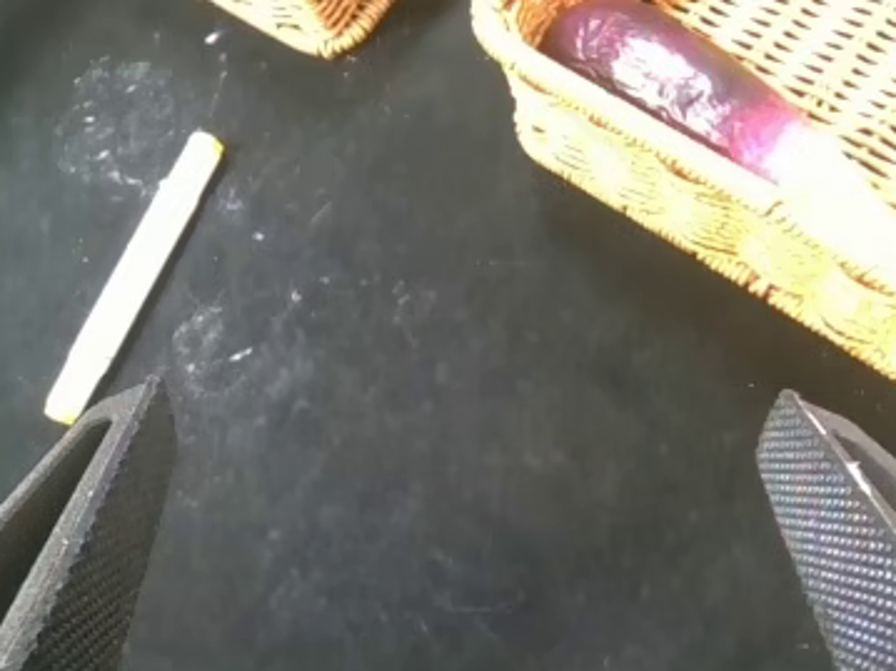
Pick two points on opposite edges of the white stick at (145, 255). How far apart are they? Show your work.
Actual size ≈ 15.5 cm
Endpoints: (56, 420), (210, 138)
Size in pixels = √((210 − 56)² + (420 − 138)²) = 321 px
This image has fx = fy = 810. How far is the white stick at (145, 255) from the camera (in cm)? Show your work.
Depth = focal length × actual size / size in pixels = 810 × 15.5 / 321 = 39.1 cm
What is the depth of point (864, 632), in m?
0.094
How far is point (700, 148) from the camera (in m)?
0.236
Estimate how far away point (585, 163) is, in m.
0.303
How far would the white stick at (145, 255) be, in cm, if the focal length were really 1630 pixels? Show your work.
Depth = focal length × actual size / size in pixels = 1630 × 15.5 / 321 = 78.7 cm
